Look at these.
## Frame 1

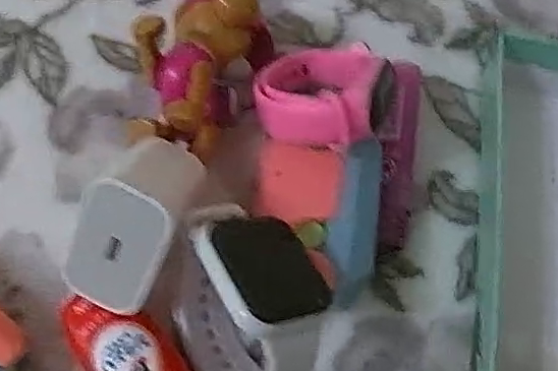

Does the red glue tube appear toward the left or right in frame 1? left
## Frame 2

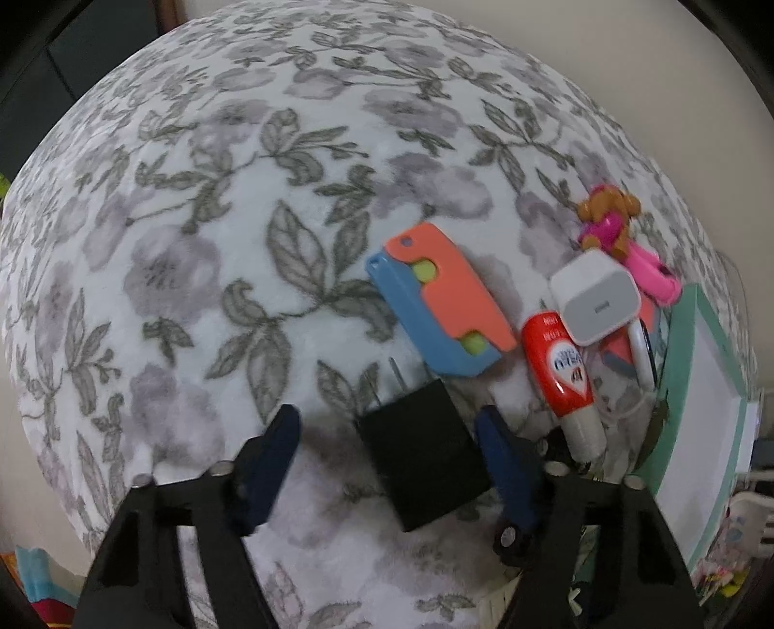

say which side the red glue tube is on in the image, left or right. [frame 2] right
